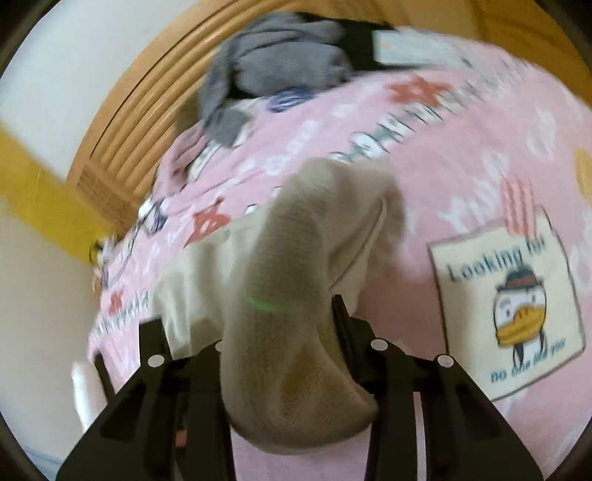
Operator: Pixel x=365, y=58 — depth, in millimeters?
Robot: 407 millimeters.
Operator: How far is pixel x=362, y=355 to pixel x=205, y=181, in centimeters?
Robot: 58.2 centimeters.
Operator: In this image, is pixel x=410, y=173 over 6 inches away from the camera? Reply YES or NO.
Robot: YES.
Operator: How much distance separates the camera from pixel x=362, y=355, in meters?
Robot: 0.073 meters.
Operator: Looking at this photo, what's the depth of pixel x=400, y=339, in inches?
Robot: 7.0 inches.
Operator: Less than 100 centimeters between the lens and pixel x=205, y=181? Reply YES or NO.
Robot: YES.
